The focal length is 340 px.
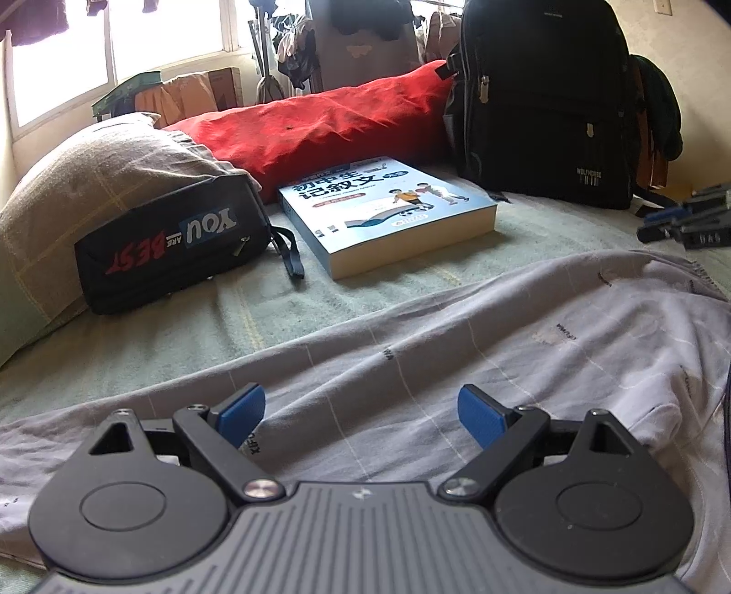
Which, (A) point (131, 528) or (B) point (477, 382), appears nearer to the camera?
(A) point (131, 528)

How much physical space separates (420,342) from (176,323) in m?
0.198

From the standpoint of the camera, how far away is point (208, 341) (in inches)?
9.12

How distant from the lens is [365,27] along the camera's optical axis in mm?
1180

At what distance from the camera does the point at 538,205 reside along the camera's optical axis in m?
0.398

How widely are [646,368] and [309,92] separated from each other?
5.456 ft

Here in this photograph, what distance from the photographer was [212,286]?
0.296m

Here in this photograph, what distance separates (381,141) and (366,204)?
0.751 feet

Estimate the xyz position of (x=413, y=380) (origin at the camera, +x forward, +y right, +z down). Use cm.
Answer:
(18.1, 2.8, 3.9)

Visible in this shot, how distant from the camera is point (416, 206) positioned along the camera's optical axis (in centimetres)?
33.8

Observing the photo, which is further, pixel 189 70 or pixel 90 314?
pixel 189 70

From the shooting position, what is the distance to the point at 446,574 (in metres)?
0.037

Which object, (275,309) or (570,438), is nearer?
(570,438)

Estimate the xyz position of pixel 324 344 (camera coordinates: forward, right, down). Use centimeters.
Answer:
(20.9, -2.3, 2.2)

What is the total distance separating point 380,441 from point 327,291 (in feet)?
0.475

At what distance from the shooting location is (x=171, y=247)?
292mm

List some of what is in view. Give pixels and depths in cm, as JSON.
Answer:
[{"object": "black pouch", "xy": [169, 256], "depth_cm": 29.2}, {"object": "thick book", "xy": [388, 215], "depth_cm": 32.8}, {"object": "green bedsheet", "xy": [274, 320], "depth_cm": 24.5}, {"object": "light grey garment", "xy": [457, 329], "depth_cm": 20.1}, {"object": "red pillow", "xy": [329, 123], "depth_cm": 53.6}]

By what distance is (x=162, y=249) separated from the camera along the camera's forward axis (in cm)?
28.9
